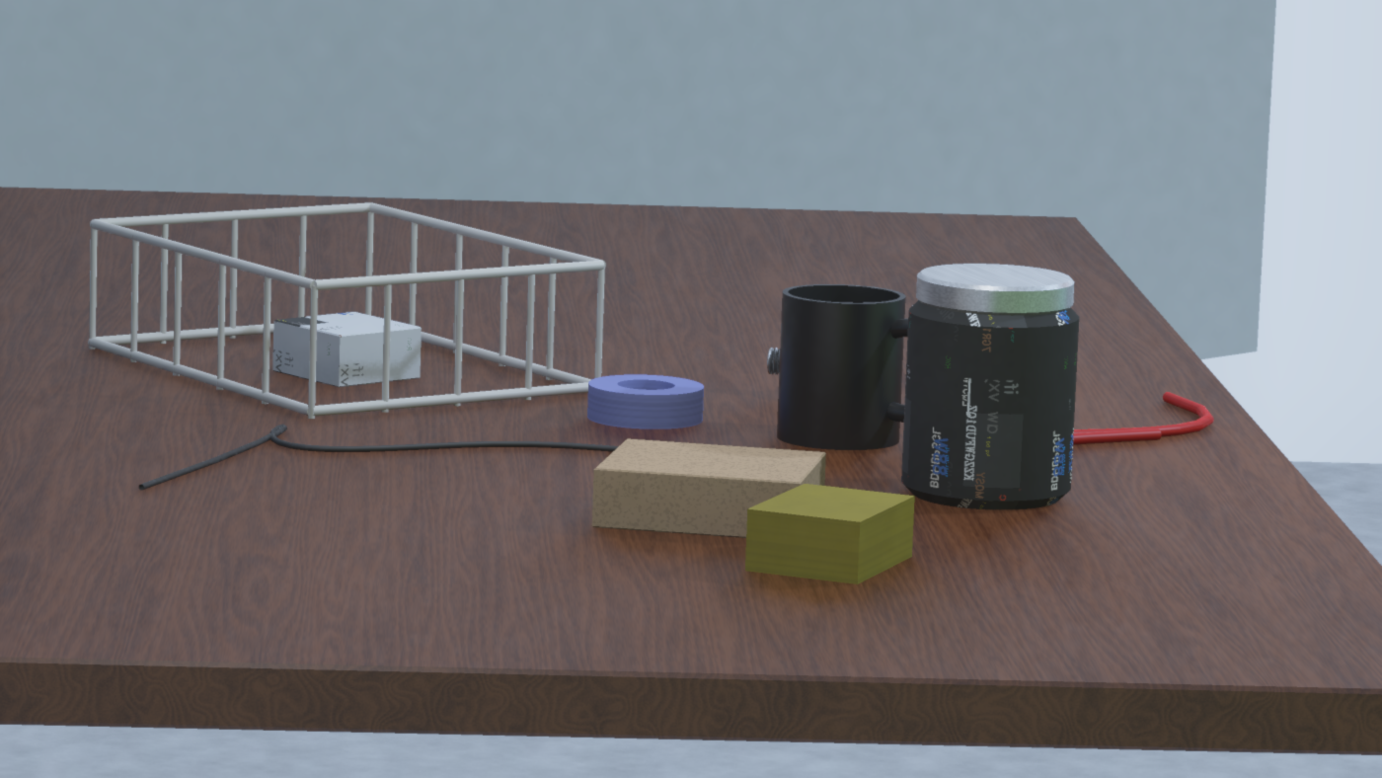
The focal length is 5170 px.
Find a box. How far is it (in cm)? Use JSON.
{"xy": [694, 485], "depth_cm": 254.1}
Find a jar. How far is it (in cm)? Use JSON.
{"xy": [990, 387], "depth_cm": 261.7}
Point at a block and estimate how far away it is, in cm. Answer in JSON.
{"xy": [829, 533], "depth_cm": 244.5}
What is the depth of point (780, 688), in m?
2.251
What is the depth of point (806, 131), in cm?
744.5
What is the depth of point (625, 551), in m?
2.500
